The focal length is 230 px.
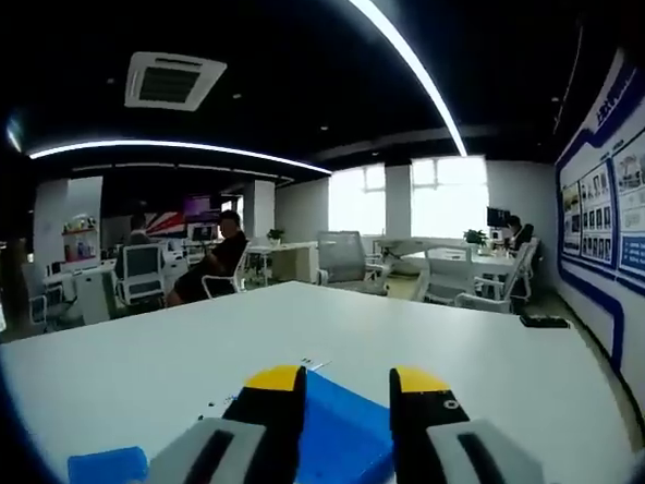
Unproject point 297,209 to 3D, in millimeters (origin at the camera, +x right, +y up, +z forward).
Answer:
(-629, 823, 5803)

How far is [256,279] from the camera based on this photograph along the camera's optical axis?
15.085 ft

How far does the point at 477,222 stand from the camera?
363.0cm

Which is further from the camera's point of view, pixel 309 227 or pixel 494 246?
pixel 309 227

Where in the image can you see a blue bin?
[341,437]

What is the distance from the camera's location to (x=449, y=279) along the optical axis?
1661 millimetres

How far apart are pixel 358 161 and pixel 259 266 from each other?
10.134 ft

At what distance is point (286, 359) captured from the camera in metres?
0.406

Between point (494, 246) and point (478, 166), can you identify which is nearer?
point (494, 246)

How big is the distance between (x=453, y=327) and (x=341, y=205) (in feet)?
16.183

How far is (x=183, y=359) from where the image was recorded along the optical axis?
1.204 feet

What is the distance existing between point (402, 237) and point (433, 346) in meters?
4.324

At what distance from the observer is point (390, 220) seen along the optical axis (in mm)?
4629

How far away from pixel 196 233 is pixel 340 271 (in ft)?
6.968

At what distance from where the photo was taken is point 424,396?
0.066 meters

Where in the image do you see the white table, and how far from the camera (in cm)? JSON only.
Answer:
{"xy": [172, 363], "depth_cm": 34.3}

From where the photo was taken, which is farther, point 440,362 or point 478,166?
point 478,166

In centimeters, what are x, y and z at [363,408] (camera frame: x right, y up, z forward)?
(4.3, -18.7, 20.6)

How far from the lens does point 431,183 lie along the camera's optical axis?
13.574ft
